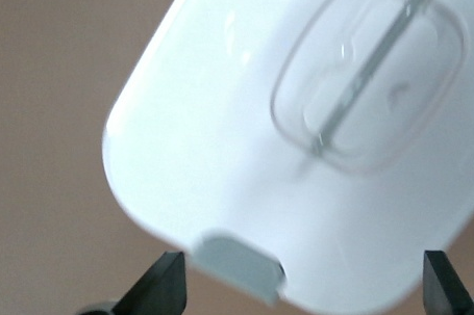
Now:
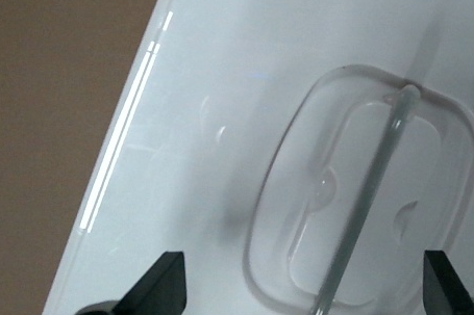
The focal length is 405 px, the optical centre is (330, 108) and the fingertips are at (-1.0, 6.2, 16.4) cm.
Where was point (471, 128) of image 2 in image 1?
[463, 36]
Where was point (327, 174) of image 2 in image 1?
[347, 45]
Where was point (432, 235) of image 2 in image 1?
[414, 114]
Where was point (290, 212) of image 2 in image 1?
[312, 69]
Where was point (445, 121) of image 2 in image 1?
[444, 25]
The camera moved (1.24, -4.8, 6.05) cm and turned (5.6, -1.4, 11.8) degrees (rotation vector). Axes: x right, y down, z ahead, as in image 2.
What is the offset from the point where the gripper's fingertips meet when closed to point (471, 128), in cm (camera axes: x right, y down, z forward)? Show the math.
Match in image 1: (463, 36)
Lens distortion: small
With the camera's turn undone = (463, 36) rotated by (-5.6, 1.4, -11.8) degrees = (458, 49)
Shift in y = 49 - 128 = -79 px
Pixels from centre = 49 - 108 = -59 px
Depth = (focal length · move down - pixels from centre · move ahead) / shift = (405 · (-4.8) - (-59) · 6.05) / (-79) = (-1944 - (-356.95)) / (-79) = -1587.05 / (-79) = 20.1 cm
Right of the camera = (x - centre x) · depth / focal length = (471 - 330) · 20.1 / 405 = 7.0 cm
Down from the camera = (y - centre y) · depth / focal length = (128 - 108) · 20.1 / 405 = 1.0 cm
From the fingertips = (right, down, depth) - fingertips = (7.0, 1.0, 20.1) - (-1.0, 6.2, 16.4) = (8.0, -5.2, 3.7) cm
Between the fingers? no
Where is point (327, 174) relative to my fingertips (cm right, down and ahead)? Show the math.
Match in image 1: (347, 45)
Lens distortion: small
With the camera's turn undone = (347, 45) rotated by (-5.6, 1.4, -11.8) degrees = (348, 82)
Shift in y = 82 - 174 = -92 px
Pixels from centre = 82 - 108 = -26 px
Depth = (focal length · move down - pixels from centre · move ahead) / shift = (405 · (-4.8) - (-26) · 6.05) / (-92) = (-1944 - (-157.3)) / (-92) = -1786.7 / (-92) = 19.4 cm
Right of the camera = (x - centre x) · depth / focal length = (327 - 330) · 19.4 / 405 = -0.1 cm
Down from the camera = (y - centre y) · depth / focal length = (174 - 108) · 19.4 / 405 = 3.2 cm
From the fingertips = (right, down, depth) - fingertips = (-0.1, 3.2, 19.4) - (-1.0, 6.2, 16.4) = (0.9, -3.0, 3.0) cm
Between the fingers? no
